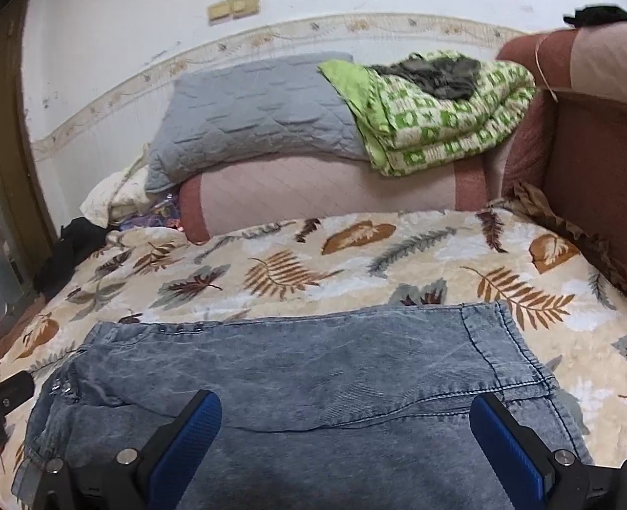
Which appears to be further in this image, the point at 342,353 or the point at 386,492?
the point at 342,353

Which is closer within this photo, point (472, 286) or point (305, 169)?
point (472, 286)

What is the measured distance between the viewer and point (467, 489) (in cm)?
15.0

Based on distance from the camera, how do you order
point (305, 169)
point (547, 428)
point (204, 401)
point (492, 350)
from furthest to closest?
point (305, 169) → point (492, 350) → point (547, 428) → point (204, 401)

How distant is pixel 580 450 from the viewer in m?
0.131

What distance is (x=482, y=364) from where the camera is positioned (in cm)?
24.6

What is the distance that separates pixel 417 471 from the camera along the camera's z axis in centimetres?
17.7

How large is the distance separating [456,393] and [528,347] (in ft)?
0.431

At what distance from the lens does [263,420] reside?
0.245 m

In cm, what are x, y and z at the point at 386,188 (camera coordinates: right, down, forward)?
(16.4, -15.7, 66.6)

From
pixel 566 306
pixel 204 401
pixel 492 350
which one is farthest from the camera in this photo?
pixel 566 306

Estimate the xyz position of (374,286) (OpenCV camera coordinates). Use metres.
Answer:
(0.089, 0.044, 0.427)

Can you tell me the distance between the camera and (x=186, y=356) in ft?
1.064

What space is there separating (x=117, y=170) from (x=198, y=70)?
49.6 cm

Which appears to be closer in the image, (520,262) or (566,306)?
(566,306)

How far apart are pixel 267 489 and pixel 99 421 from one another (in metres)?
0.212

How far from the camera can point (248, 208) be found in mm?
725

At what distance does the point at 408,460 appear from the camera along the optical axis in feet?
0.613

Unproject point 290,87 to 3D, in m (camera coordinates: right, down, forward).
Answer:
(-0.067, -0.424, 0.672)

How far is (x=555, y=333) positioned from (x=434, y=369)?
190 mm

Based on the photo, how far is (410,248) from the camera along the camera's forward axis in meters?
0.517

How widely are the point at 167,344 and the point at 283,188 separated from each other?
0.458m

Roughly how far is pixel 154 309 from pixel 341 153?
1.654ft
